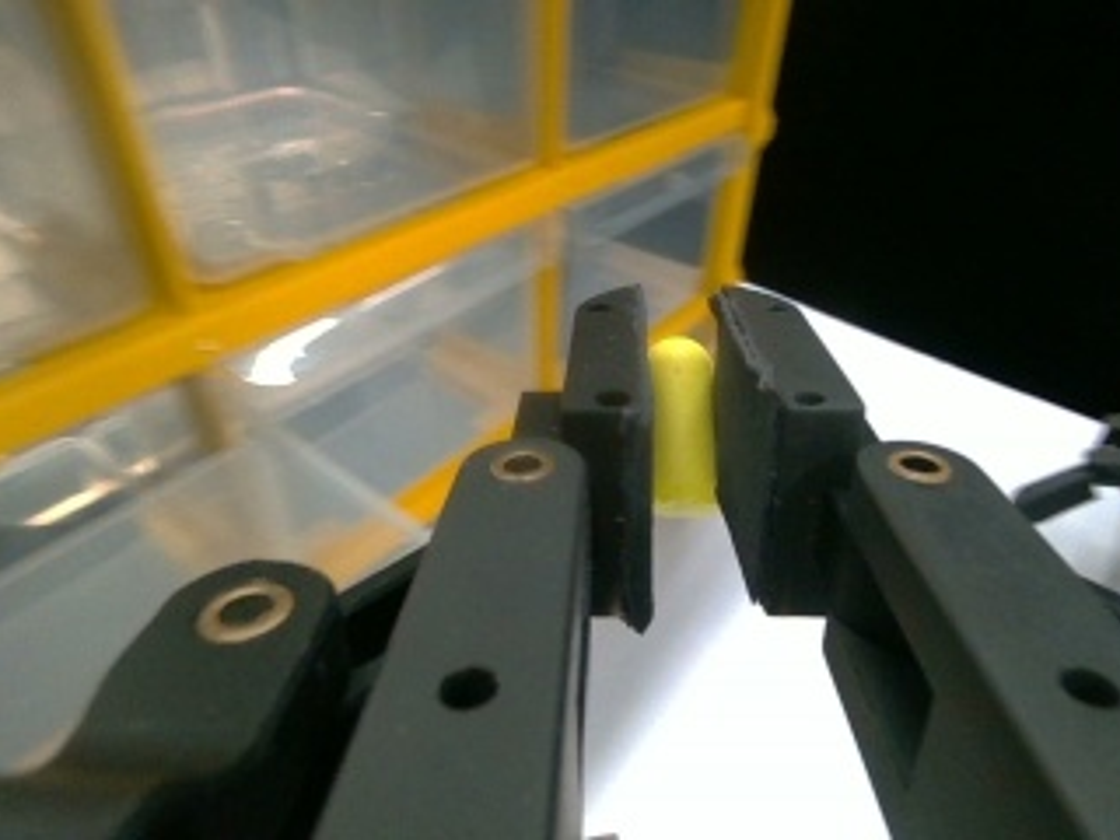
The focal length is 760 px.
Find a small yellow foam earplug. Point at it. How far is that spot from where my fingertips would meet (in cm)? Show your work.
Where the fingertips would meet: pixel (660, 387), depth ≈ 10.8 cm
Small yellow foam earplug: pixel (680, 358), depth ≈ 10.8 cm
Forward = object depth - fingertip depth = 10.8 - 10.8 = 0.0 cm
Right of the fingertips ≈ 0.3 cm
Down from the fingertips ≈ -0.4 cm
Straight-line distance = sqrt(forward^2 + right^2 + down^2) = sqrt(0.0^2 + 0.3^2 + (-0.4)^2) = 0.5 cm
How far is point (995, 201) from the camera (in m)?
0.98
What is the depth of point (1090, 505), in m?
0.46
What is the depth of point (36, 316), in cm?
14.5
